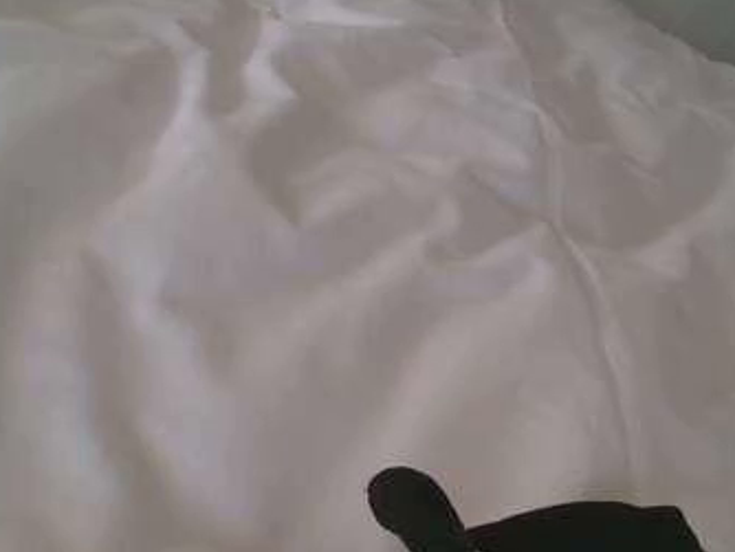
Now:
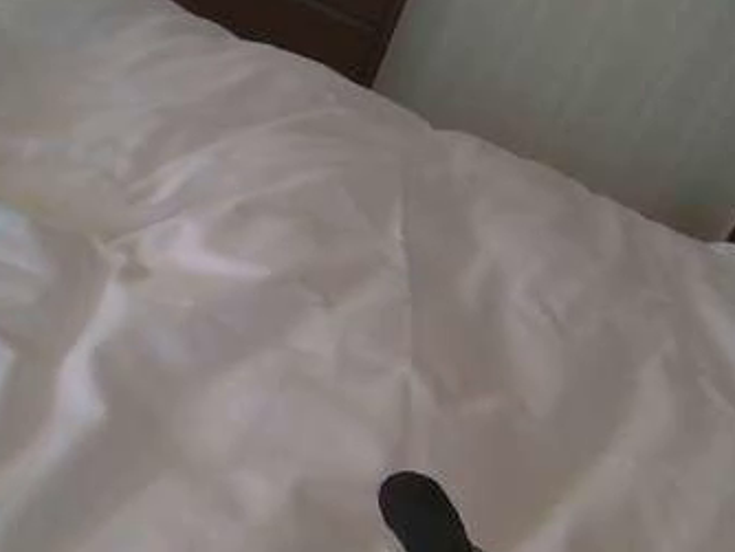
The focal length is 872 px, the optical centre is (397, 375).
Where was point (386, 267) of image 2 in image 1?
[496, 41]
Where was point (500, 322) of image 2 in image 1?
[599, 100]
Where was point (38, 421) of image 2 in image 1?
[241, 95]
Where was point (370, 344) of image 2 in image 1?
[497, 88]
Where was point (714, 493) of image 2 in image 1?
out of view
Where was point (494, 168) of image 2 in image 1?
out of view
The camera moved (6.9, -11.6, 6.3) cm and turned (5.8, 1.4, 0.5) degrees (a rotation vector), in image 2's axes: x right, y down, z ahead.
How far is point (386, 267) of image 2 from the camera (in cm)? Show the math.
Match in image 1: (496, 41)
Lens distortion: small
With the camera's turn undone = (496, 41) rotated by (-5.8, -1.4, -0.5) degrees = (469, 139)
Disparity in y = 139 - 267 = -128 px
Pixels from centre = 139 - 375 = -236 px
Depth = (focal length · move down - pixels from centre · move ahead) / disparity = (872 · (-11.6) - (-236) · 6.3) / (-128) = (-10115.2 - (-1486.8)) / (-128) = -8628.4 / (-128) = 67.4 cm
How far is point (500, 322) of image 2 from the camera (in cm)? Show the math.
Match in image 1: (599, 100)
Lens distortion: small
With the camera's turn undone = (599, 100) rotated by (-5.8, -1.4, -0.5) degrees = (570, 194)
Disparity in y = 194 - 322 = -128 px
Pixels from centre = 194 - 375 = -181 px
Depth = (focal length · move down - pixels from centre · move ahead) / disparity = (872 · (-11.6) - (-181) · 6.3) / (-128) = (-10115.2 - (-1140.3)) / (-128) = -8974.9 / (-128) = 70.1 cm
